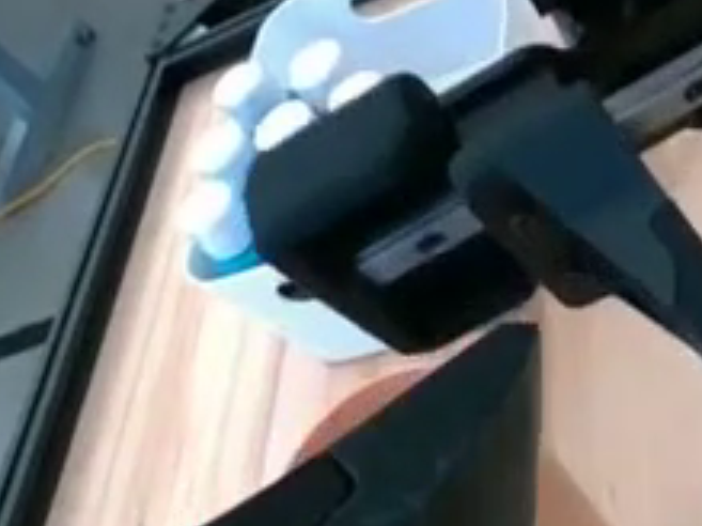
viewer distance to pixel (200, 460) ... 53 cm
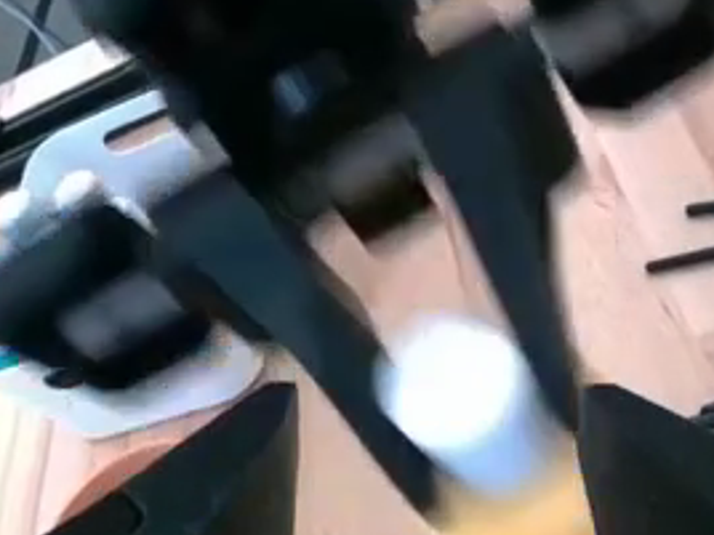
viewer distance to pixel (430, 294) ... 45 cm
